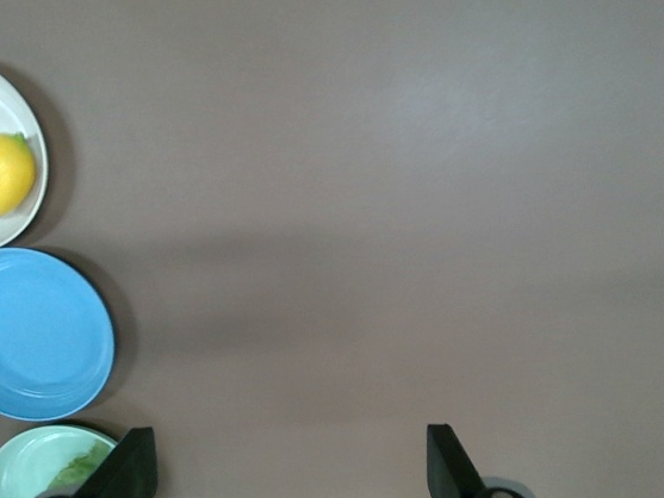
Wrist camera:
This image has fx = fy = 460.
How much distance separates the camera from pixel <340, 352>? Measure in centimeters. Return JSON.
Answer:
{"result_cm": 52.1}
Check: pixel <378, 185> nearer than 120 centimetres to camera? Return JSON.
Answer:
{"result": true}
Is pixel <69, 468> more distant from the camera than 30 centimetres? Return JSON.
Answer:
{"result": true}
